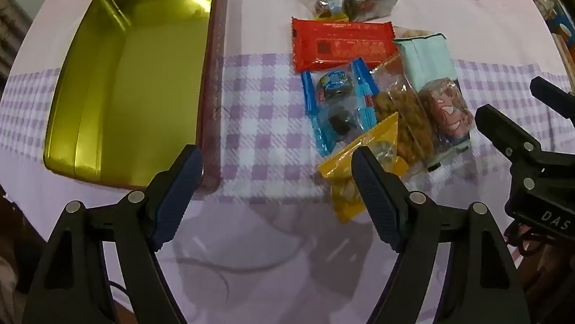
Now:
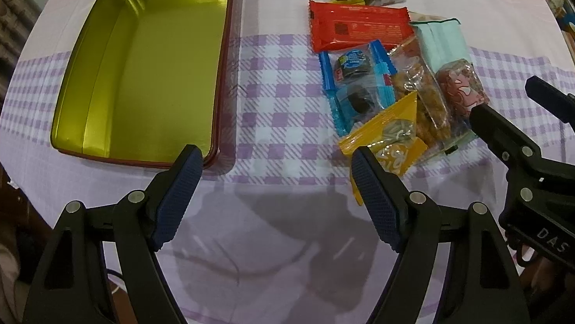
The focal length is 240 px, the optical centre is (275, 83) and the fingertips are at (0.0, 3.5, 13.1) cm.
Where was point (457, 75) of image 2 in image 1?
[440, 95]
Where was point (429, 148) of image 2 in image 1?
[411, 167]
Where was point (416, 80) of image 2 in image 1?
[399, 99]
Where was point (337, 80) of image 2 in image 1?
[319, 101]
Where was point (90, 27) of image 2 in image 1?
[79, 43]
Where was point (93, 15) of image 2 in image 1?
[81, 31]
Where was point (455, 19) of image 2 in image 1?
[440, 34]
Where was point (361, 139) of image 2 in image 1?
[343, 160]
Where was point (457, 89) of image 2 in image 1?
[440, 108]
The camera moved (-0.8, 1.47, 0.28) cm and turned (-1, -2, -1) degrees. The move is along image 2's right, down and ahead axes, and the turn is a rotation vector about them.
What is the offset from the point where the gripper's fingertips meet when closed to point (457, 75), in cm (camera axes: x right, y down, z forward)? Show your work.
Same point in image 1: (440, 95)
Lens distortion: too large to triangulate
Depth by eye ≈ 14.2 cm
Right of the camera ≈ 13.7 cm
Down from the camera ≈ -0.6 cm
Offset = (right, down, depth) − fingertips = (13.7, -0.6, 14.2) − (0.0, 3.5, 13.1) = (13.7, -4.1, 1.1) cm
Would the fingertips close on that exact spot? no
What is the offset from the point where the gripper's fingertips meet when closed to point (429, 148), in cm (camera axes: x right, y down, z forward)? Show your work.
Same point in image 1: (411, 167)
Lens distortion: too large to triangulate
Depth by eye ≈ 15.8 cm
Right of the camera ≈ 12.4 cm
Down from the camera ≈ 5.2 cm
Offset = (right, down, depth) − fingertips = (12.4, 5.2, 15.8) − (0.0, 3.5, 13.1) = (12.4, 1.7, 2.7) cm
Would the fingertips close on that exact spot? no
